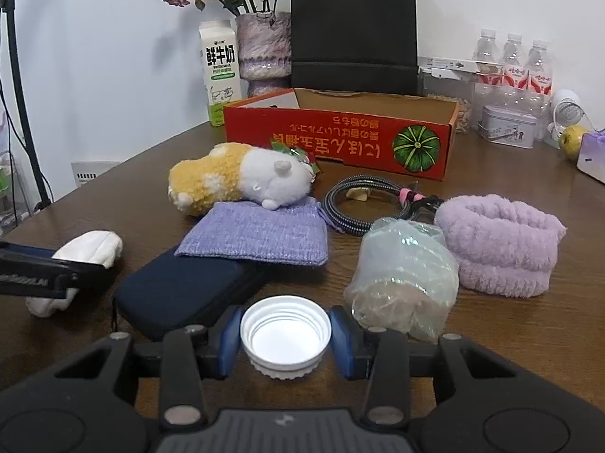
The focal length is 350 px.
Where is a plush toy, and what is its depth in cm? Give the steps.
Position in the image: (237, 171)
Endpoints: (169, 182), (312, 171)
Size in the image = √((312 - 169)² + (182 - 171)²) = 143 px
Real size ≈ 13.5 cm
Distance from the camera = focal length · real size / size in the image = 350 · 13.5 / 143 = 33.0 cm
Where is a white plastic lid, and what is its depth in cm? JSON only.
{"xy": [286, 332], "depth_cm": 12.9}
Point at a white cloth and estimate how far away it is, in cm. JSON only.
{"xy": [95, 246], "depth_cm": 24.6}
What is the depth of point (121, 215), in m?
0.358
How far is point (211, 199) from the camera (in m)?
0.317
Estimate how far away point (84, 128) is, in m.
1.086
